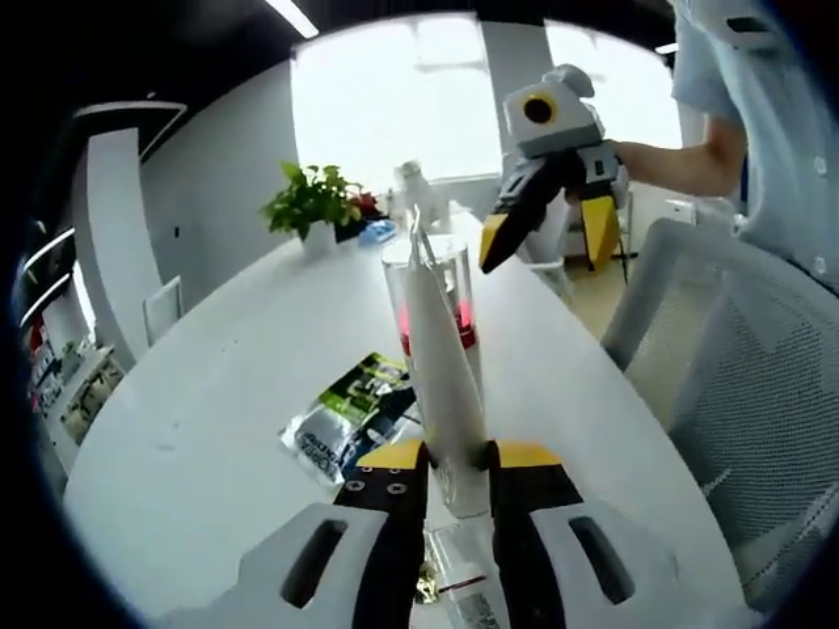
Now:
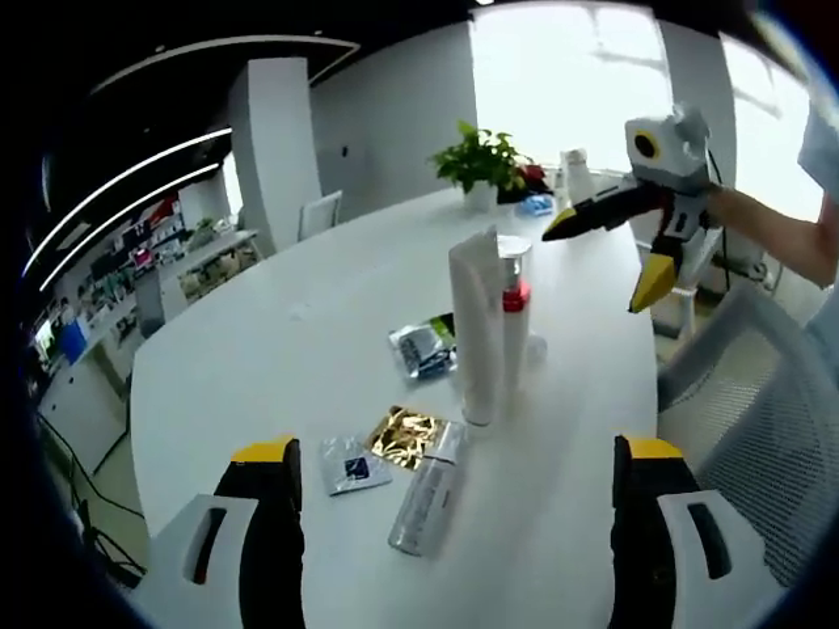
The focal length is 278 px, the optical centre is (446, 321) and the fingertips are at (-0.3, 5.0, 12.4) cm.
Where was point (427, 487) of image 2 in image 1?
[478, 622]
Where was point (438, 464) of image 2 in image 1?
[461, 592]
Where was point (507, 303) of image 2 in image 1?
[463, 337]
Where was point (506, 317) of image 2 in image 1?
[468, 356]
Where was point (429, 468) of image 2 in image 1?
[454, 604]
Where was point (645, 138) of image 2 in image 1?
[540, 100]
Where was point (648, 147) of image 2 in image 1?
[543, 110]
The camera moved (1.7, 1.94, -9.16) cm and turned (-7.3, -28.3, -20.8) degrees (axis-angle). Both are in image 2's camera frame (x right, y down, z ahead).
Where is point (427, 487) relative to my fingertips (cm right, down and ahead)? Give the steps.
Match in image 1: (478, 622)
Lens distortion: too large to triangulate
Estimated depth ≈ 18.0 cm
Right of the camera ≈ -1.4 cm
Down from the camera ≈ 12.3 cm
Offset = (right, down, depth) − fingertips = (-1.4, 12.3, 18.0) − (-0.3, 5.0, 12.4) = (-1.1, 7.3, 5.6) cm
Between the fingers? no
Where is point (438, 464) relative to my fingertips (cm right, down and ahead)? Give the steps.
Match in image 1: (461, 592)
Lens distortion: too large to triangulate
Estimated depth ≈ 19.6 cm
Right of the camera ≈ -0.6 cm
Down from the camera ≈ 11.1 cm
Offset = (right, down, depth) − fingertips = (-0.6, 11.1, 19.6) − (-0.3, 5.0, 12.4) = (-0.3, 6.1, 7.2) cm
Between the fingers? no
